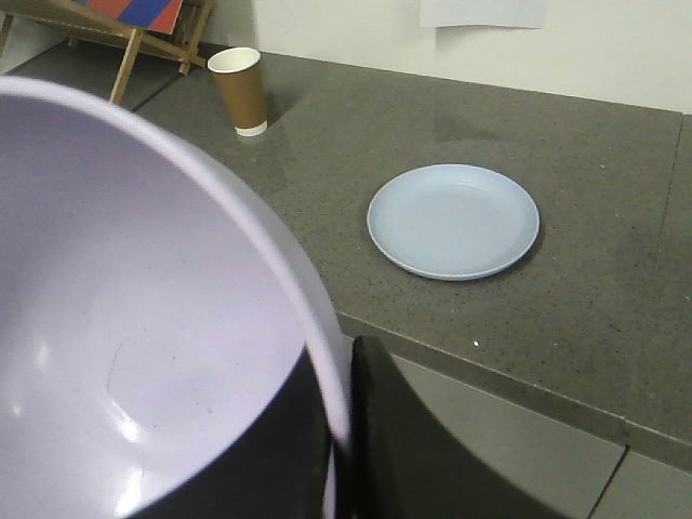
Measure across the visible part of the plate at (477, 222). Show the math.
Actual size ≈ 21.6 cm
Edges: (368, 222), (539, 222)
Size in the image = 539 − 368 = 171 px
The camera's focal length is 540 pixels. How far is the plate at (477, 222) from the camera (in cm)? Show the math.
Distance from the camera = focal length × actual size ÷ size in the image = 540 × 21.6 ÷ 171 = 68.2 cm
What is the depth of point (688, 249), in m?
0.657
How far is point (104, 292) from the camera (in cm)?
16.0
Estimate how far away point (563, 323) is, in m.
0.598
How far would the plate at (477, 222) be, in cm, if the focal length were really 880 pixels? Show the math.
Distance from the camera = focal length × actual size ÷ size in the image = 880 × 21.6 ÷ 171 = 111.2 cm
